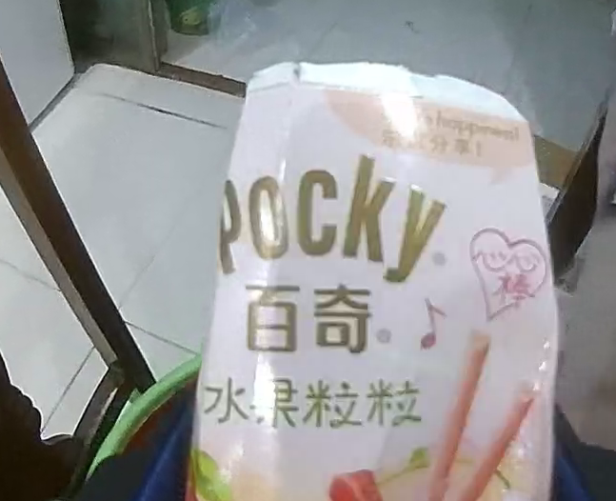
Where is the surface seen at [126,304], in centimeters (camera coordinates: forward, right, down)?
(115.0, -37.0, 10.8)

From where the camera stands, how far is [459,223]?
0.090m

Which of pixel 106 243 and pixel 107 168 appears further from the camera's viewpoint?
pixel 107 168

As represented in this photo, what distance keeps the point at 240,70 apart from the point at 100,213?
60.4cm

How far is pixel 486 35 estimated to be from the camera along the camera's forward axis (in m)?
1.806

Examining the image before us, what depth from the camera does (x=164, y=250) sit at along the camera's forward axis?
123.2cm

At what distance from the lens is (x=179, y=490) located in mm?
95

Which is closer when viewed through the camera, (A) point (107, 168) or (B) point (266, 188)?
(B) point (266, 188)

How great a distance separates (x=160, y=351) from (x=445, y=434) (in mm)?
1060

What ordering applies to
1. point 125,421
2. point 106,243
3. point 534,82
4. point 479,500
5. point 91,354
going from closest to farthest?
point 479,500 → point 125,421 → point 91,354 → point 106,243 → point 534,82

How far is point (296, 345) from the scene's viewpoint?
0.285 feet

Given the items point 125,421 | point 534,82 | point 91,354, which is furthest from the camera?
point 534,82

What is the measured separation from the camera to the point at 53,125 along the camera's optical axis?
1.479 meters

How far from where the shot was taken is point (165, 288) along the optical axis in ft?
3.850

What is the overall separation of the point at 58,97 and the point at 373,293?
1.696 metres

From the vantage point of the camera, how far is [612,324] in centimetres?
29.5

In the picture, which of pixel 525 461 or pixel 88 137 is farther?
pixel 88 137

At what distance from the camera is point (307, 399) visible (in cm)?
8.5

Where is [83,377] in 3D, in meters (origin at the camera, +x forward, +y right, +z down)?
(1.071, -0.443, 0.246)

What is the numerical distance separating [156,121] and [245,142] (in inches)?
58.19

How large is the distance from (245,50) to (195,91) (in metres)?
0.239

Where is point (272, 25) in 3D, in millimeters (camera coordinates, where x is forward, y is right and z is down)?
(1773, -122, -715)

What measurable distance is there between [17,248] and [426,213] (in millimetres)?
1343
